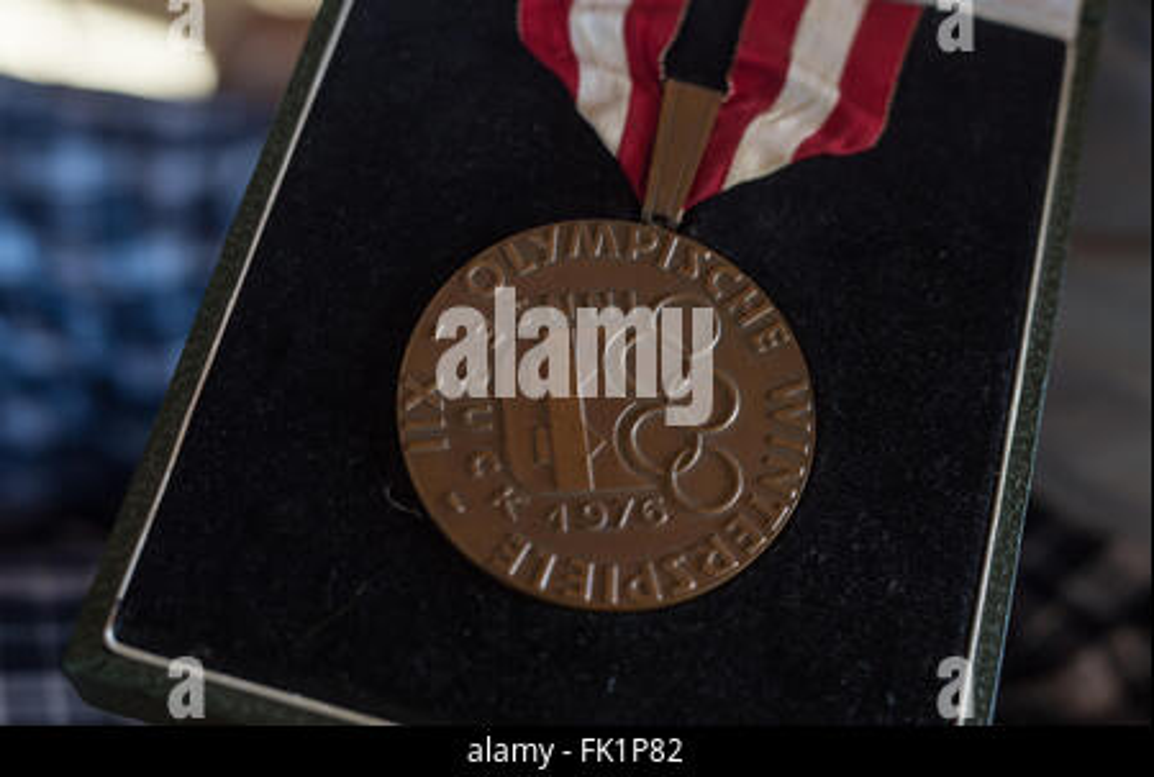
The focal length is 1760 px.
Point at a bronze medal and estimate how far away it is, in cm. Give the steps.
Pixel: (614, 452)
Opposite edges: (403, 437), (814, 426)
Size in pixels = √((814 − 403)² + (437 − 426)²) = 411 px
Real size ≈ 7.0 cm
Depth = focal length × real size / size in pixels = 1760 × 7.0 / 411 = 30.0 cm
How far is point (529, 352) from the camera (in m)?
0.31
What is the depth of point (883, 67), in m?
0.34
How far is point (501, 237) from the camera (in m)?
0.32
